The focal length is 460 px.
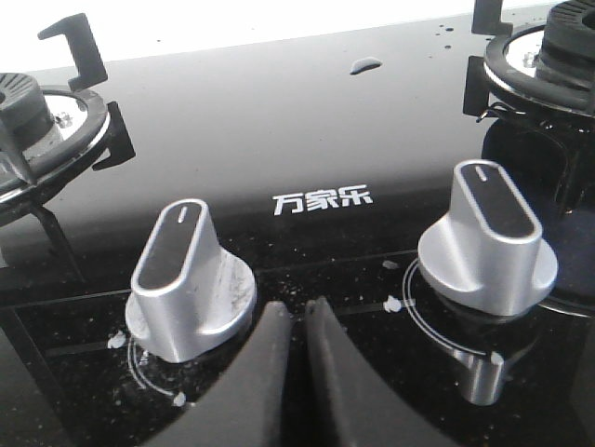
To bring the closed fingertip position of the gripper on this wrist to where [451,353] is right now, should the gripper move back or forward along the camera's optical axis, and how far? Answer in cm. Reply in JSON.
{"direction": "forward", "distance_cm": 2.5}

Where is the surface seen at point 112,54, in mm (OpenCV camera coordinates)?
(-199, -161, 494)

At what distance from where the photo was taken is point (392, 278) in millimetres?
169

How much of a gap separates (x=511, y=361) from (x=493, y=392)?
13 millimetres

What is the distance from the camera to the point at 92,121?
0.973 ft

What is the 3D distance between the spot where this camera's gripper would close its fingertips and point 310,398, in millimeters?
34

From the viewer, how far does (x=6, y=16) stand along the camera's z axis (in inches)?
18.96

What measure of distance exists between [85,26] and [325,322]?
327mm

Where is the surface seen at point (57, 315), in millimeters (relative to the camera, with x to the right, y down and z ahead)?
(-93, 42, 178)

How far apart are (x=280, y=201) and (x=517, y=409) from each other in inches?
5.19

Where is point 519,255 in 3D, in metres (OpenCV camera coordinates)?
(0.059, 0.013, 0.123)

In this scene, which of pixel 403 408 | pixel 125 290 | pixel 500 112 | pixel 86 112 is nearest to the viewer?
pixel 403 408

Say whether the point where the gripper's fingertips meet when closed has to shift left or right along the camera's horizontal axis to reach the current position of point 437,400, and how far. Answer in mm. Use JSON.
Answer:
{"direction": "right", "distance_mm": 40}

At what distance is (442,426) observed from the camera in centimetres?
12.5

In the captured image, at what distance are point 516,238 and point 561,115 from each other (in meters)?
0.169

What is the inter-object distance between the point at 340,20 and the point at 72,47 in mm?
298

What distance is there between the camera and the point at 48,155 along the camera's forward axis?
26.3 cm

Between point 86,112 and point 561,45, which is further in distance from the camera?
point 86,112

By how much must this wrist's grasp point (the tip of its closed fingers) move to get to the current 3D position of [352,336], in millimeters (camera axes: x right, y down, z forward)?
(18, 10, 33)

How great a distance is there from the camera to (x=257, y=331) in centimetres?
9.1

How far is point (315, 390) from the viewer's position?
7.4 cm

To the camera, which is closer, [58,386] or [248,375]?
[248,375]

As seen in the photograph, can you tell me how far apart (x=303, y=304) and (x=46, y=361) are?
0.361ft

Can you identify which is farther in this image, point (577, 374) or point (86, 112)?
point (86, 112)

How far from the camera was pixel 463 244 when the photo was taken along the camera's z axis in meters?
0.139

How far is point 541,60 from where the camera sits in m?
0.296

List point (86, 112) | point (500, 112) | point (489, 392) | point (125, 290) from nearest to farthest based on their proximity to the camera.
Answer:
point (489, 392) < point (125, 290) < point (500, 112) < point (86, 112)
